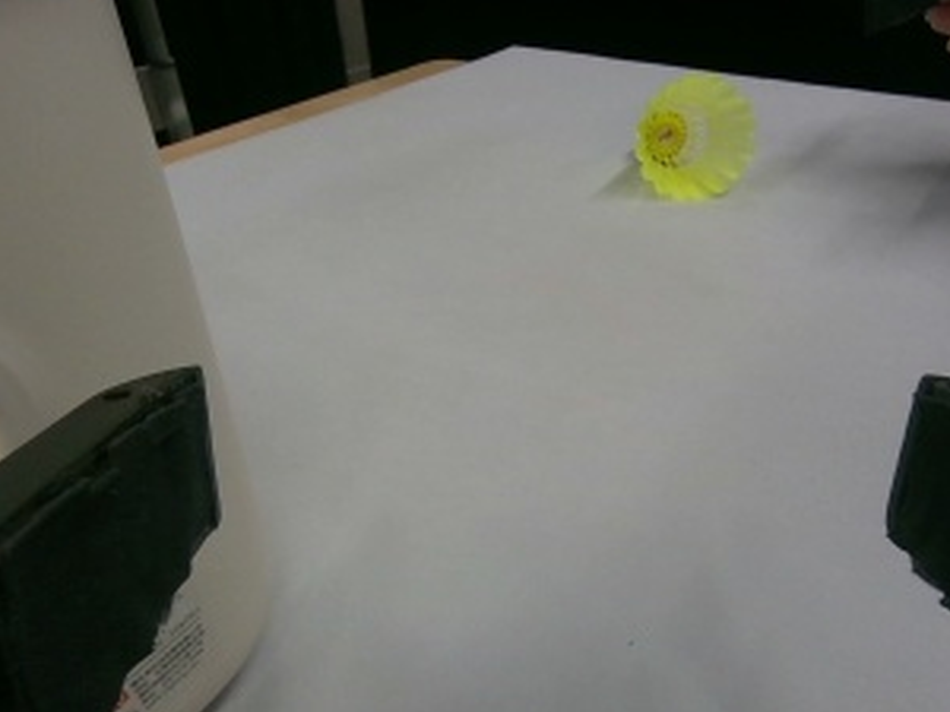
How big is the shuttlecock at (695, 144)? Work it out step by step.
Real size ≈ 6.7 cm
Edge pixels: (695, 74), (695, 200)
Size in the image = 200 − 74 = 126 px
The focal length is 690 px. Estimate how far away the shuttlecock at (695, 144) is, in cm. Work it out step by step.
Distance = focal length × real size / size in the image = 690 × 6.7 / 126 = 36.7 cm
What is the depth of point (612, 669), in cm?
15.9
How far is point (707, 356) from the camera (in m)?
0.26
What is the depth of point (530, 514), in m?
0.20
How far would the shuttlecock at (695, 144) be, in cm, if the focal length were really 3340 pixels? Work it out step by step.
Distance = focal length × real size / size in the image = 3340 × 6.7 / 126 = 177.6 cm
